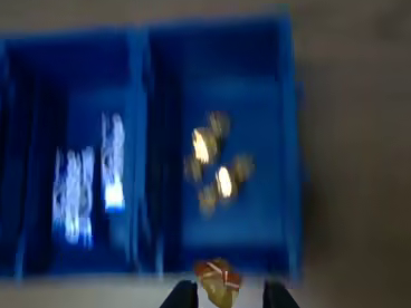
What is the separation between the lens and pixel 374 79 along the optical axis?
29.8 cm

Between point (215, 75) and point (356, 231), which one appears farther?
point (215, 75)

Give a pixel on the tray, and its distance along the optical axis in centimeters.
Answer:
(289,135), 21.1 centimeters

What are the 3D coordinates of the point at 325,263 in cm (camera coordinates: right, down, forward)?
(9.2, 8.3, 26.9)

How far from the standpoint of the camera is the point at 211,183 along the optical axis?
0.29 metres

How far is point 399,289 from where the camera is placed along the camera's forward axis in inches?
10.05

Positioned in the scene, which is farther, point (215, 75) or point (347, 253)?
point (215, 75)

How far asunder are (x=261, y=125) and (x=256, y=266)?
114mm

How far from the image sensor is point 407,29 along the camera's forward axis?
30.4cm

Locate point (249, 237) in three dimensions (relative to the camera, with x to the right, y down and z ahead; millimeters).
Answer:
(35, 65, 280)

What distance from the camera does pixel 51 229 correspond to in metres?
0.29

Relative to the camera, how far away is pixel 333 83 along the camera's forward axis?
0.30 m

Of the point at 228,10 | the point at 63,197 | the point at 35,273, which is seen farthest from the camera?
the point at 228,10

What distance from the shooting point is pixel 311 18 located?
0.32m

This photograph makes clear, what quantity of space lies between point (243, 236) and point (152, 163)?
9.6 centimetres

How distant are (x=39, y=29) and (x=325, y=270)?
334 millimetres

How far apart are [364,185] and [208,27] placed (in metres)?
0.17

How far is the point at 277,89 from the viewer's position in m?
0.30
